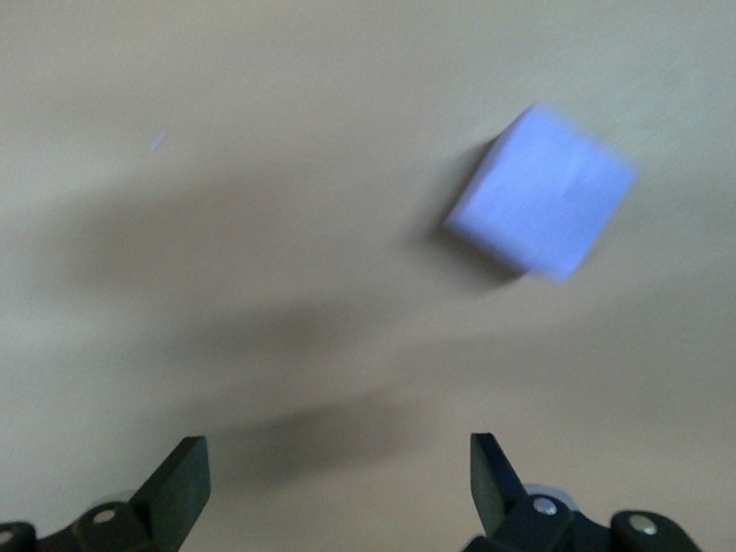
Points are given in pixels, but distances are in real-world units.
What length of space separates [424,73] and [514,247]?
0.395ft

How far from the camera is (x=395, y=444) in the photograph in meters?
0.279

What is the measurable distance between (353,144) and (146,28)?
14.5 cm

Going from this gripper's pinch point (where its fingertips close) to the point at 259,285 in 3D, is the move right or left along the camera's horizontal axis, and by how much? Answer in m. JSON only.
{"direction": "left", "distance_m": 0.059}

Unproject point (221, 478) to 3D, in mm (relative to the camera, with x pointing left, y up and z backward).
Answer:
(99, -133, -292)

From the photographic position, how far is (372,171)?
0.268 meters

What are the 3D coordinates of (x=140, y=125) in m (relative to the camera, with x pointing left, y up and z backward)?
(0.142, 0.094, -0.274)

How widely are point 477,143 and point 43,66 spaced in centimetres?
27.3

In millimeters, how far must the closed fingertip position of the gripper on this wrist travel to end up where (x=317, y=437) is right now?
129

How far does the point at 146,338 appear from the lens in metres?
0.287

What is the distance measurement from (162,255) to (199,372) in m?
0.078

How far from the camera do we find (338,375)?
0.915ft

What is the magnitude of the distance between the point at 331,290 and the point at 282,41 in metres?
0.152

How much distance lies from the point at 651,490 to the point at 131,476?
1.105 ft

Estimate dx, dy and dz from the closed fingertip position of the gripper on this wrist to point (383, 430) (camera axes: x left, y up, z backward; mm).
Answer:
(-19, -36, -115)

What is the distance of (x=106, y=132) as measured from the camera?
0.276 m

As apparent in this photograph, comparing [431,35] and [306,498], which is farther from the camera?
[306,498]

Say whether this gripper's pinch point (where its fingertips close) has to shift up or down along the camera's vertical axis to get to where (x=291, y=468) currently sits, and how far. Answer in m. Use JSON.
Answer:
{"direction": "down", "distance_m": 0.064}

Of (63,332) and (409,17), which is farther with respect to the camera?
(63,332)

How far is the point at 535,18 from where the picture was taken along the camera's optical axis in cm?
25.4

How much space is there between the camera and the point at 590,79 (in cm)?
25.5

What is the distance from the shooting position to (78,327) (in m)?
0.289

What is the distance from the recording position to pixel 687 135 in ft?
0.835

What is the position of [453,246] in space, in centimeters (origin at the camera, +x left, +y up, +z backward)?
(-5.0, 1.9, -26.8)

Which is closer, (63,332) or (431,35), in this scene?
(431,35)
